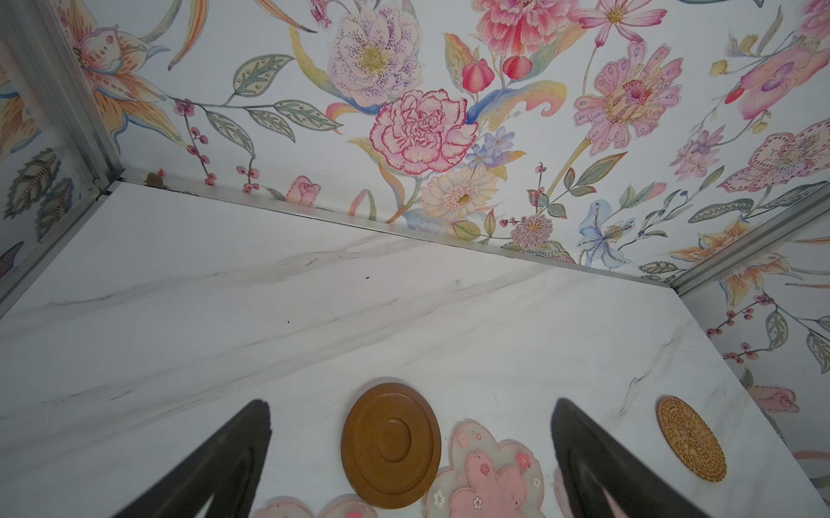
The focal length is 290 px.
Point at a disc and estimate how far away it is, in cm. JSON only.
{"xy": [390, 443], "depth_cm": 31.2}
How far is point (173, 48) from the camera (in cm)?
34.6
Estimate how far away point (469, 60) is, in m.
0.380
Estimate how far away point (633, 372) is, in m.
0.496
